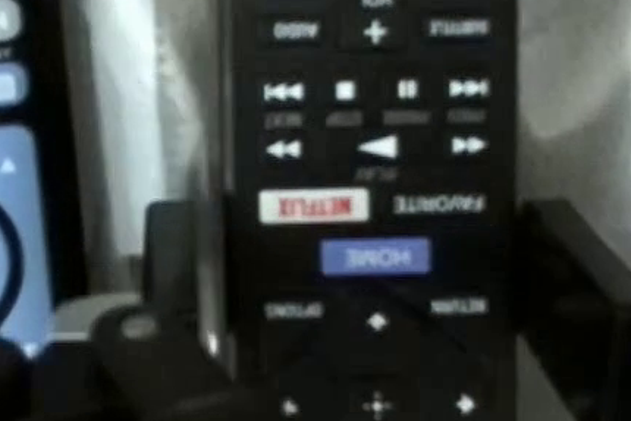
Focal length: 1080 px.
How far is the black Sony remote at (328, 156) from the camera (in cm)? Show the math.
Actual size ≈ 4.4 cm
Opposite edges: (219, 156), (515, 156)
Apparent size = 515 − 219 = 296 px
Depth = focal length × actual size ÷ apparent size = 1080 × 4.4 ÷ 296 = 16.1 cm
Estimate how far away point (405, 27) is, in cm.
15.9
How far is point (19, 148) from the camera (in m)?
0.16
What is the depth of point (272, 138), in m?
0.16
